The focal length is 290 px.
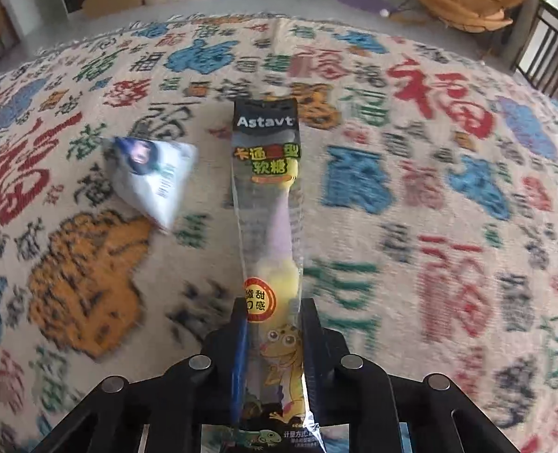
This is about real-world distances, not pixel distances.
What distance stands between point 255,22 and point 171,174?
0.254 meters

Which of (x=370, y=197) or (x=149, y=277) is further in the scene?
(x=370, y=197)

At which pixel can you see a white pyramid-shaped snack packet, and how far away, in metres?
(156, 176), 0.135 metres

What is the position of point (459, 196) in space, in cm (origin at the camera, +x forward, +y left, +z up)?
(16.3, -11.9, 2.0)

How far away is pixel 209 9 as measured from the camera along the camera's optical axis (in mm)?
1550

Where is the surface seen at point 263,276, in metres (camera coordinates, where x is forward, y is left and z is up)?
(0.110, 0.006, -0.019)

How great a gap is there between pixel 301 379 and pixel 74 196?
176 millimetres

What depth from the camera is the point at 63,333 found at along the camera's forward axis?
0.116 metres

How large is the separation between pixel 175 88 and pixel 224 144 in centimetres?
8.7

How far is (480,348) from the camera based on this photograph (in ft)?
0.384

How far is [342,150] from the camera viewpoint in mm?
176

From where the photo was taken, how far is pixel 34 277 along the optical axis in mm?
129

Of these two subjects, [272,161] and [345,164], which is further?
[345,164]

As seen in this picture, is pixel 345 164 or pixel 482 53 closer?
pixel 345 164

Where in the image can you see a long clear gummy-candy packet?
[270, 204]

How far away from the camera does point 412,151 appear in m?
0.179

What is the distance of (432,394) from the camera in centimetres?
6.1

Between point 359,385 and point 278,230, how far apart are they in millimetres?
67

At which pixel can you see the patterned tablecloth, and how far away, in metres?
[415, 228], 0.151 metres

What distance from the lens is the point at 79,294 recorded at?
127 mm
